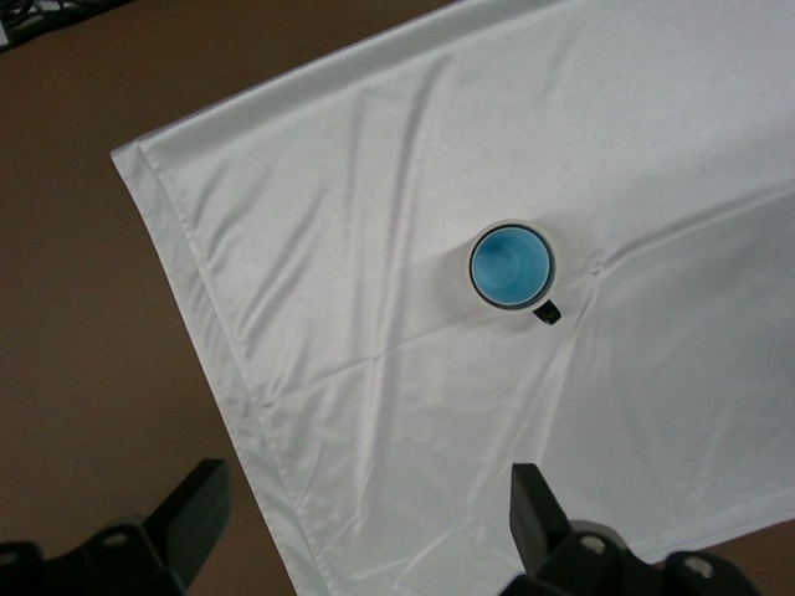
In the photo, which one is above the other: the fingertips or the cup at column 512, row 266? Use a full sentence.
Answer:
The cup at column 512, row 266 appears above the fingertips in the photo.
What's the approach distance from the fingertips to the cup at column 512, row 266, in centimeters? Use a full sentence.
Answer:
The along-axis distance from the fingertips to the cup at column 512, row 266 works out to 39 cm.
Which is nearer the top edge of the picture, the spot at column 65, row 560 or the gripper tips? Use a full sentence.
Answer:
The gripper tips are closer to the top edge than the spot at column 65, row 560.
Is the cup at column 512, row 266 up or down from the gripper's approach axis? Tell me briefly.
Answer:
Shift up.
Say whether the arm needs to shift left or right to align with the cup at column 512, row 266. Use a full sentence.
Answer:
Relative to my fingers, the cup at column 512, row 266 is on my right.
